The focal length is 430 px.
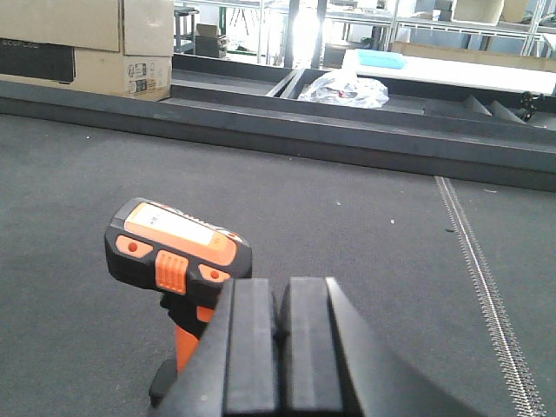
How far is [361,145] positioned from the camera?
34.09 inches

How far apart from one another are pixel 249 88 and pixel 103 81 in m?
0.81

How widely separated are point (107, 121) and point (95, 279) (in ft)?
1.73

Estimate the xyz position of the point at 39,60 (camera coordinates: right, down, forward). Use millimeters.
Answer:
(-513, -294, 949)

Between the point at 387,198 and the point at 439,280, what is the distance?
22.4cm

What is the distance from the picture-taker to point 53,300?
1.606ft

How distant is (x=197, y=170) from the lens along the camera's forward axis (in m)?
0.81

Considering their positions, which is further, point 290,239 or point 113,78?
point 113,78

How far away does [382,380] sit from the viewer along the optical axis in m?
0.08

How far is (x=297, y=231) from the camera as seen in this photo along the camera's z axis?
0.65m

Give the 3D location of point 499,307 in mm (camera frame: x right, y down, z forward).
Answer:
(274, 138, 530)

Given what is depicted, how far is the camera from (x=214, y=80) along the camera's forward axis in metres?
1.75

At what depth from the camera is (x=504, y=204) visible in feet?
2.54

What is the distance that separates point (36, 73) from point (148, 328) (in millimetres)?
760

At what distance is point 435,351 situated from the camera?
461 mm

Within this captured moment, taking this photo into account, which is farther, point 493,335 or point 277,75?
point 277,75

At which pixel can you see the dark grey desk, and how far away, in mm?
(347, 226), 672 mm

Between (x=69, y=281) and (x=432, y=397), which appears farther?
(x=69, y=281)
